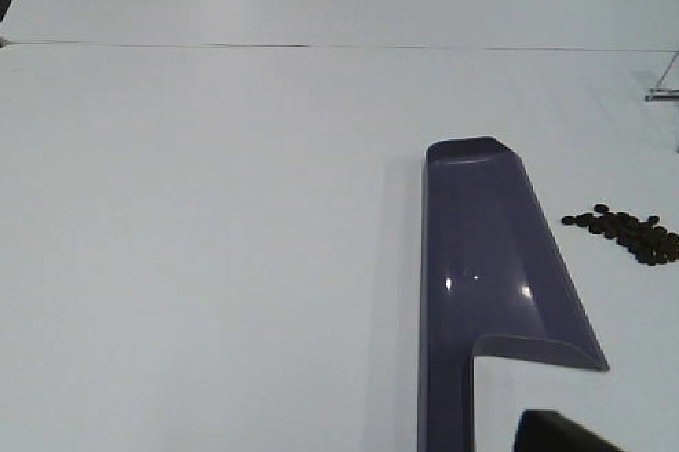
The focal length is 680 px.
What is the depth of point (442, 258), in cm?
47.0
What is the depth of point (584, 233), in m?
0.495
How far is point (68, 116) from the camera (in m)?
0.591
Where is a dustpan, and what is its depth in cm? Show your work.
Position in the image: (491, 281)
Opposite edges: (420, 349), (602, 353)
Apparent size = √((602 - 420)² + (353 - 349)²) = 182 px
Physical size ≈ 11.1 cm
Depth = focal length · physical size / apparent size = 680 · 11.1 / 182 = 41.5 cm
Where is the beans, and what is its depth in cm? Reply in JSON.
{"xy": [628, 230], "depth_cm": 49.5}
